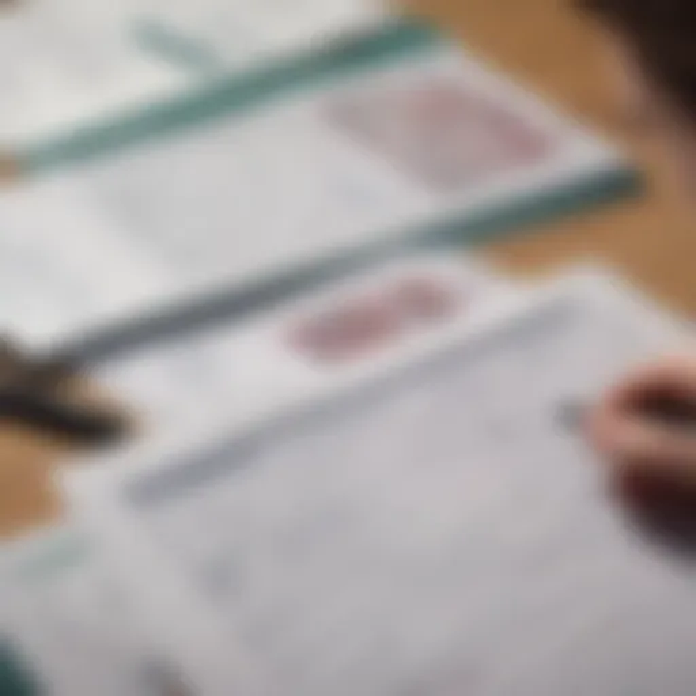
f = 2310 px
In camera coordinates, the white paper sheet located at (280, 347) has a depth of 30 in.
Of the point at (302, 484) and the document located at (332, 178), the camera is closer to the point at (302, 484).
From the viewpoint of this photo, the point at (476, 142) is 34 in away.
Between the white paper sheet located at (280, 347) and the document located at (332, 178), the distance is 4 in.
